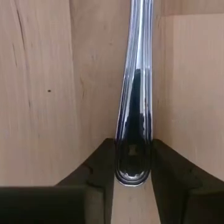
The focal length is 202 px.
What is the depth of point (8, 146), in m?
0.10
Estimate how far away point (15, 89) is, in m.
0.09
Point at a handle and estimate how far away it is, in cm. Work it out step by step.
Pixel: (134, 164)
Edge pixels: (121, 93), (151, 93)
Apparent span = 151 - 121 = 30 px
Real span: about 1.3 cm
Distance = focal length * real span / apparent span = 202 * 1.3 / 30 = 8.8 cm
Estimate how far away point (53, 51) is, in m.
0.09
